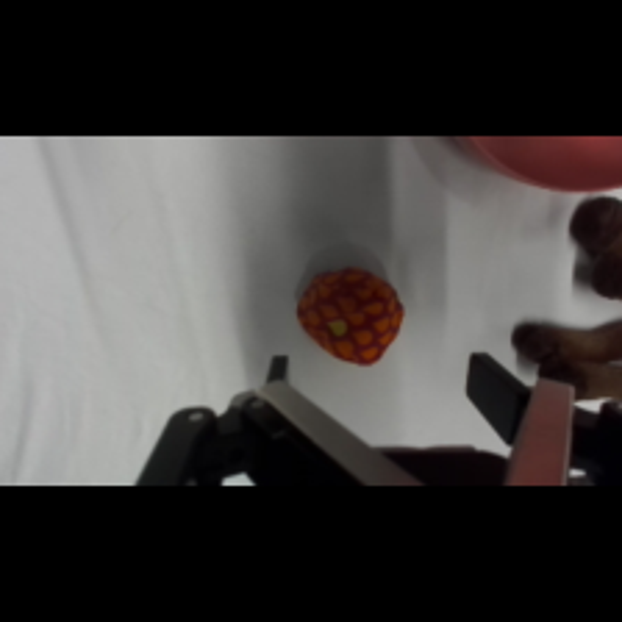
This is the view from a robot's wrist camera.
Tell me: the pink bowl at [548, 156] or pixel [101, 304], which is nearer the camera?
pink bowl at [548, 156]
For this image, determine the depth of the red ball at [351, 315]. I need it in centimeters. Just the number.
21.7
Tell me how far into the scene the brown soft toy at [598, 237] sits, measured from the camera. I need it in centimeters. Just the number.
23.1
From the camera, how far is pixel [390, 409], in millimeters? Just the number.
287
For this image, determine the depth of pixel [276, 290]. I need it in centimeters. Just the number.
25.3
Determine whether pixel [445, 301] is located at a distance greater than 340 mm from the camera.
No
